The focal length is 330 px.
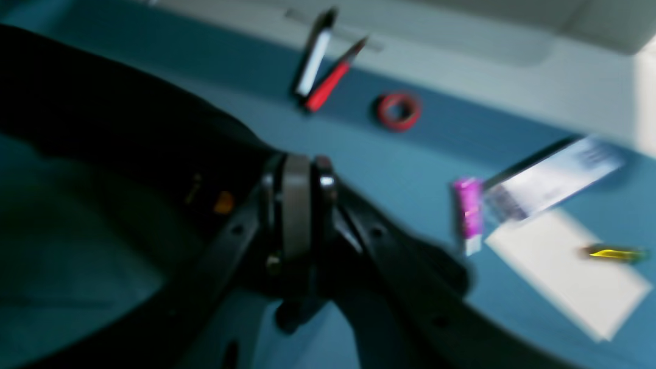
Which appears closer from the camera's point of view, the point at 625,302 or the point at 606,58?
the point at 625,302

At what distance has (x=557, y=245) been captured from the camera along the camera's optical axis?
37.6cm

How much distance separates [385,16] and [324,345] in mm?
436

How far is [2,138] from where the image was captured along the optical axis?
428 millimetres

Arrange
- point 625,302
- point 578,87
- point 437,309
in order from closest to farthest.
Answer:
point 437,309
point 625,302
point 578,87

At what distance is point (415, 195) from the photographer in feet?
1.303

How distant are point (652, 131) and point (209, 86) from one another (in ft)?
1.826

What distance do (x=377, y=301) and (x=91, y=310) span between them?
1.375 ft

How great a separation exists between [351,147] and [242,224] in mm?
341

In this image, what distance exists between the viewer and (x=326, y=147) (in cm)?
41.7

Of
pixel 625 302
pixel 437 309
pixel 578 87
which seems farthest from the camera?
pixel 578 87

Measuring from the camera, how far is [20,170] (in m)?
0.415

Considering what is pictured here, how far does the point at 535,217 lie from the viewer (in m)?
0.383

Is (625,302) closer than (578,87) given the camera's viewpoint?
Yes

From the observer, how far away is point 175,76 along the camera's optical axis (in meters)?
0.451

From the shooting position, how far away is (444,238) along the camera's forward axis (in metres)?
0.380

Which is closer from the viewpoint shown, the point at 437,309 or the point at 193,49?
the point at 437,309

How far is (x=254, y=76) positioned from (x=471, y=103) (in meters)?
0.283

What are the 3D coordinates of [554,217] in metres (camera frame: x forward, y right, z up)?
(0.385, 0.251, -0.037)

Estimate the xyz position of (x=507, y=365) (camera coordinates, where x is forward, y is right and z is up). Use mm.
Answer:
(49, 26, -26)

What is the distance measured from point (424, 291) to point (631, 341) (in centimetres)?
42.2

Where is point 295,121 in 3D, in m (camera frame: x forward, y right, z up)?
(0.429, -0.042, 0.080)

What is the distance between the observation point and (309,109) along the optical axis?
0.434m
